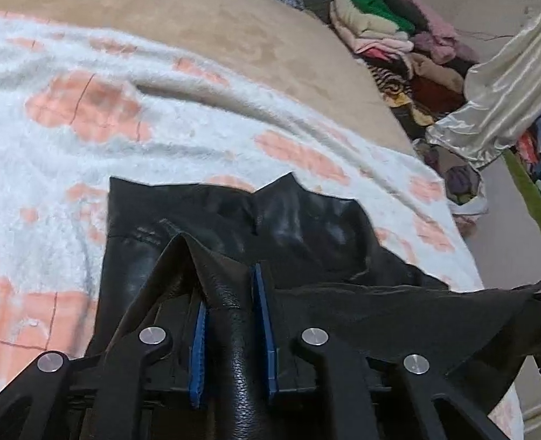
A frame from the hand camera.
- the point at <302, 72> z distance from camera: 795mm.
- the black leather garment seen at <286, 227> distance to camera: 346mm.
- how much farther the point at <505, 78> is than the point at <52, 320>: 1333mm.
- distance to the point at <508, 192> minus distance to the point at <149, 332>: 1541mm.
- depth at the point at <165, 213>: 246mm.
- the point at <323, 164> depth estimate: 530mm.
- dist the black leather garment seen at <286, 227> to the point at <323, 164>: 220mm.
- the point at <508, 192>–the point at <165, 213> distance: 2057mm.
